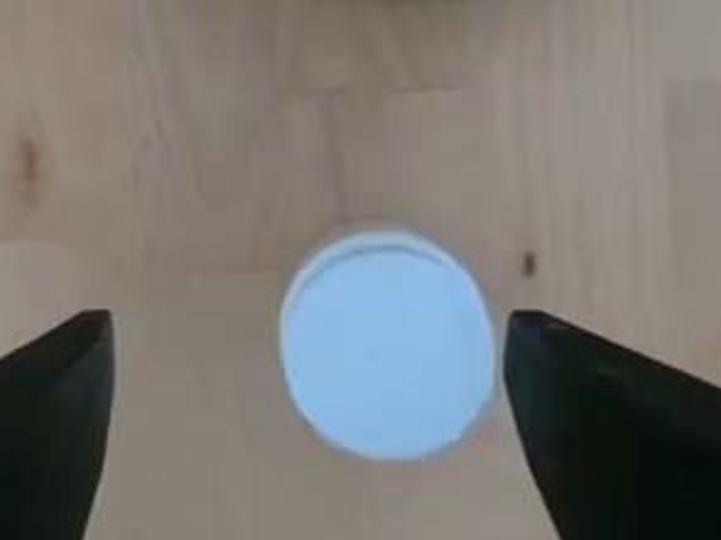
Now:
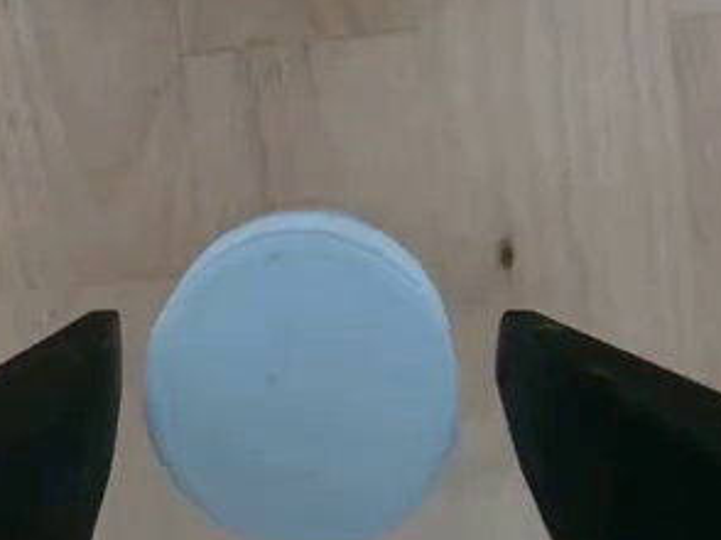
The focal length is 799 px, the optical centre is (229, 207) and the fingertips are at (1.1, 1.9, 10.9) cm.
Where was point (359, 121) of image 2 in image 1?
[418, 156]
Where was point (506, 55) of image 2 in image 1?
[536, 110]
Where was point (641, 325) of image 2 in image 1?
[634, 322]
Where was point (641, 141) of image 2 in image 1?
[639, 178]
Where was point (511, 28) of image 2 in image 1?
[541, 89]
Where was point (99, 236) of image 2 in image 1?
[209, 237]
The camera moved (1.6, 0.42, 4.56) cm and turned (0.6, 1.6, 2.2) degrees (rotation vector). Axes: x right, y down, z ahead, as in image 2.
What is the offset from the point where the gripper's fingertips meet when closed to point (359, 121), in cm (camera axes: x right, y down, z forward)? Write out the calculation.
Match in image 1: (418, 156)
Lens distortion: small
Corrected for the turn = (418, 156) rotated by (-0.6, -1.6, -2.2) degrees = (393, 158)
Disparity in y = 158 - 121 = 37 px
Pixels from centre = 158 - 207 = -49 px
Depth = (focal length * move down - pixels from centre * move ahead) / disparity = (799 * 0.42 - (-49) * 4.56) / 37 = (335.58 - (-223.44)) / 37 = 559.02 / 37 = 15.1 cm
Right of the camera = (x - centre x) * depth / focal length = (359 - 229) * 15.1 / 799 = 2.5 cm
Down from the camera = (y - centre y) * depth / focal length = (121 - 207) * 15.1 / 799 = -1.6 cm
From the fingertips = (right, down, depth) - fingertips = (2.5, -1.6, 15.1) - (1.1, 1.9, 10.9) = (1.4, -3.5, 4.2) cm
Between the fingers? no
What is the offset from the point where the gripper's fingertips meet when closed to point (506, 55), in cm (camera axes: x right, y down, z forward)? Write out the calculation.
Match in image 1: (536, 110)
Lens distortion: small
Corrected for the turn = (536, 110) rotated by (-0.6, -1.6, -2.2) degrees = (507, 108)
Disparity in y = 108 - 55 = 53 px
Pixels from centre = 108 - 207 = -99 px
Depth = (focal length * move down - pixels from centre * move ahead) / disparity = (799 * 0.42 - (-99) * 4.56) / 53 = (335.58 - (-451.44)) / 53 = 787.02 / 53 = 14.8 cm
Right of the camera = (x - centre x) * depth / focal length = (506 - 229) * 14.8 / 799 = 5.1 cm
Down from the camera = (y - centre y) * depth / focal length = (55 - 207) * 14.8 / 799 = -2.8 cm
From the fingertips = (right, down, depth) - fingertips = (5.1, -2.8, 14.8) - (1.1, 1.9, 10.9) = (4.0, -4.7, 3.9) cm
Between the fingers? no
